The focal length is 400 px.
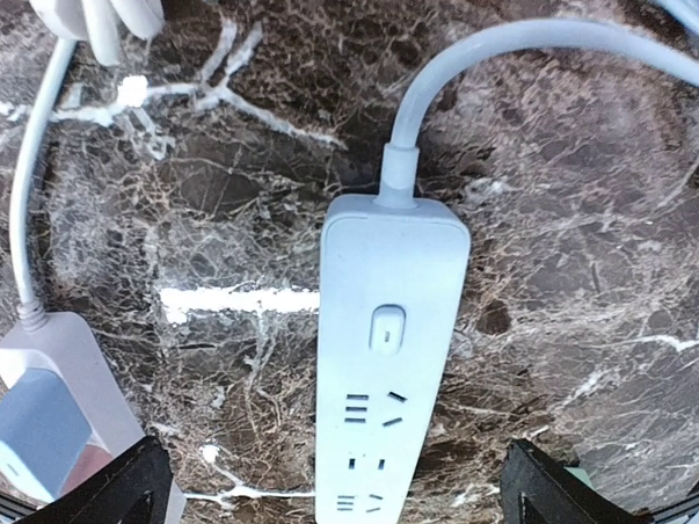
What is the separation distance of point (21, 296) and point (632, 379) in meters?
0.311

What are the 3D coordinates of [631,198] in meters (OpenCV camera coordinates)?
(0.115, -0.026, 0.133)

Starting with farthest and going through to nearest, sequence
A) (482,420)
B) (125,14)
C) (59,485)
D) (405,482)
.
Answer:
(482,420), (405,482), (59,485), (125,14)

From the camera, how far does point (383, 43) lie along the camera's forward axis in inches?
4.41

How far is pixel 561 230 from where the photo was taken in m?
0.139

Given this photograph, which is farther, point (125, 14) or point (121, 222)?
point (121, 222)

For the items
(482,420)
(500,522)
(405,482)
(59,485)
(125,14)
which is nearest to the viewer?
(125,14)

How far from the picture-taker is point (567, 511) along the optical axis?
0.062 meters

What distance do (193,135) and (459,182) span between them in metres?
0.093

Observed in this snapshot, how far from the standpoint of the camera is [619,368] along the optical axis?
0.171m

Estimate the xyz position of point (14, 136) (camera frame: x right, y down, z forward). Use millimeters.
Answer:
(-139, -53, 118)

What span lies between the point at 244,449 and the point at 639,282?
8.42 inches

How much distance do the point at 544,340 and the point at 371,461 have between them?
92 mm

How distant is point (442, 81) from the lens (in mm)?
96

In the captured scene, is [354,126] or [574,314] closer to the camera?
[354,126]

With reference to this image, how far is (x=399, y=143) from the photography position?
10.9 centimetres

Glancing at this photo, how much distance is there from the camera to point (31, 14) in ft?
0.321

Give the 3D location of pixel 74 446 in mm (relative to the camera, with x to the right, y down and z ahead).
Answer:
(-119, 81, 131)

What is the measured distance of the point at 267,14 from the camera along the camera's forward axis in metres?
0.107

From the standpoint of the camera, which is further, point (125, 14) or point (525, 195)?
point (525, 195)

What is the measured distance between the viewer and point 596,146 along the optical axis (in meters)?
0.125

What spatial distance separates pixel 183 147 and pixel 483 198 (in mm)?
106

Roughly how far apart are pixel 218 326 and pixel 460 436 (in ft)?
0.434
